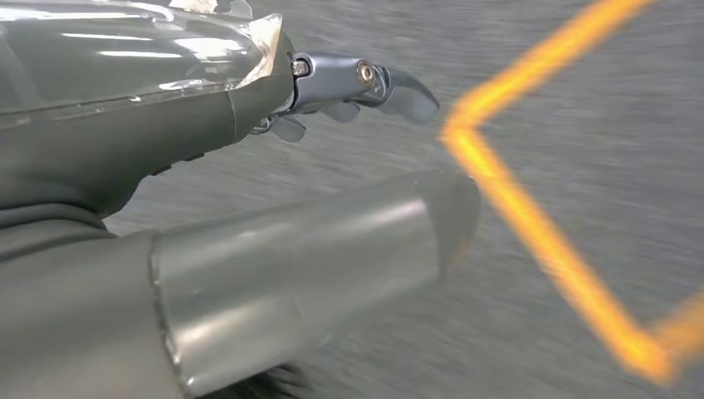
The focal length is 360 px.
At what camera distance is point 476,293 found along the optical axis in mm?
301

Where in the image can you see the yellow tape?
(531, 216)

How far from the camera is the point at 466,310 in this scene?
0.991 feet

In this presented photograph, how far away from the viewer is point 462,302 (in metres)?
0.302

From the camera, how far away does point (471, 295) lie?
30.1 centimetres
